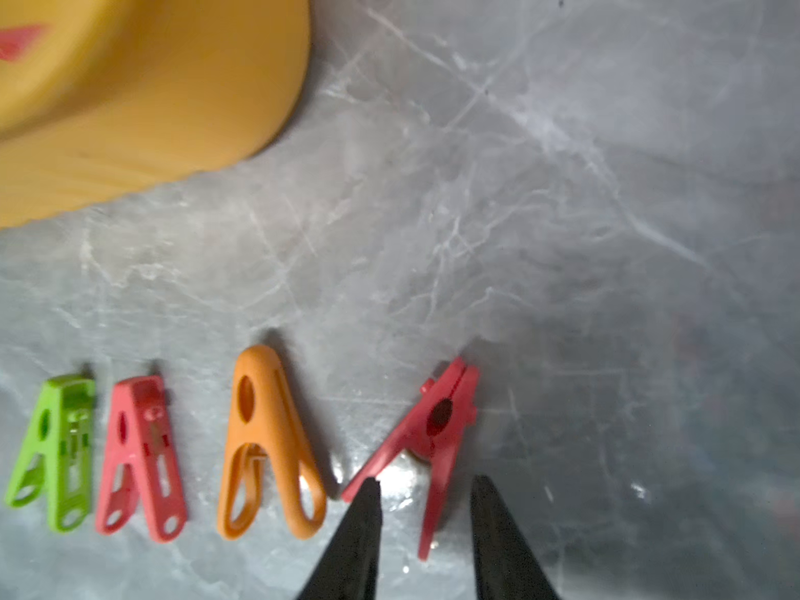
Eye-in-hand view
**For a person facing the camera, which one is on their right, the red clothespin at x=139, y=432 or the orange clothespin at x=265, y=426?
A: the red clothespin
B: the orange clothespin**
A

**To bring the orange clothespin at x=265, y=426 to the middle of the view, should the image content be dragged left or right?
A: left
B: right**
B

